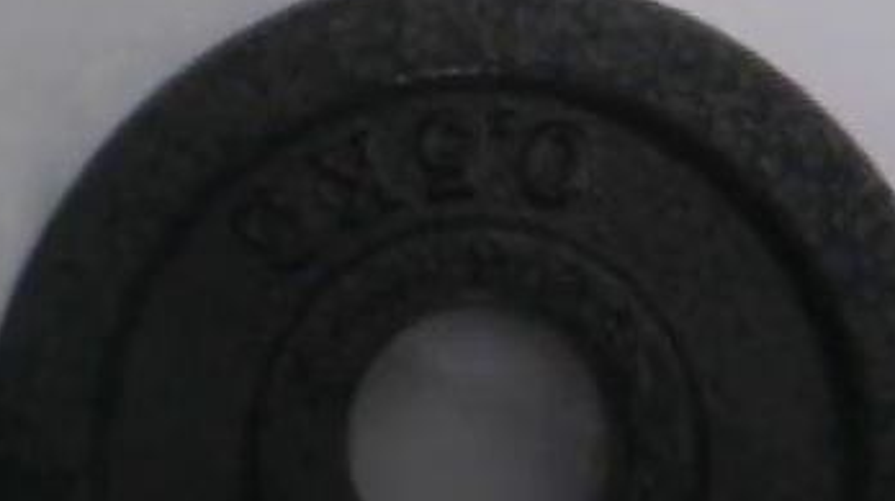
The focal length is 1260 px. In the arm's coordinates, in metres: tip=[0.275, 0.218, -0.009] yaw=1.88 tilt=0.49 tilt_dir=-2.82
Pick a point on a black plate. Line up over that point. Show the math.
Black plate: at (479, 386)
Going straight down, the gripper lands at: (505, 431)
Error right in the picture ≈ -0.003 m
Error up in the picture ≈ 0.004 m
Picture right, in the arm's axes = (cos(yaw), sin(yaw)) = (cos(1.88), sin(1.88)) = (-0.304, 0.953)
Picture up, in the arm's axes = (-sin(yaw), cos(yaw)) = (-0.953, -0.304)
Move = error right × picture right + error up × picture up = -0.003 × (-0.304, 0.953) + 0.004 × (-0.953, -0.304) = (-0.003, -0.004) m
Goal = tip + move = (0.275, 0.218) + (-0.003, -0.004) = (0.272, 0.214) m
Distance to move = √((-0.003)² + (-0.004)²) = 0.005 m
Lined up before moving (within 0.02 m)? 0.005 < 0.02, so yes
